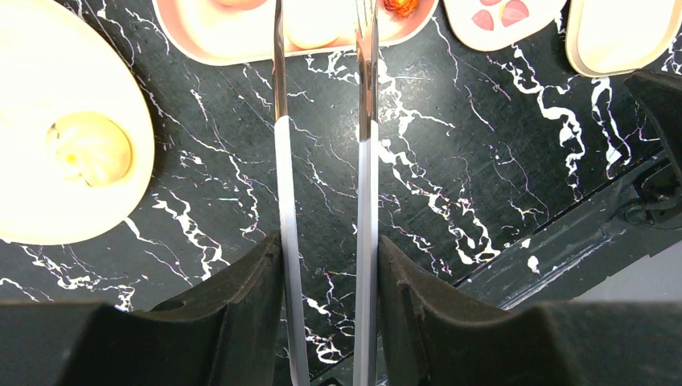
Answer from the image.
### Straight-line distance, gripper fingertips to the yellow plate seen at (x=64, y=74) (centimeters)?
Right now, the yellow plate seen at (x=64, y=74) is 25.9 cm from the gripper tips.

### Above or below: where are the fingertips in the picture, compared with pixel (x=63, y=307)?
In the picture, the fingertips are above pixel (x=63, y=307).

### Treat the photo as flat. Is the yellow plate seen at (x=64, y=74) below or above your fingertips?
In the photo, the yellow plate seen at (x=64, y=74) is above the fingertips.

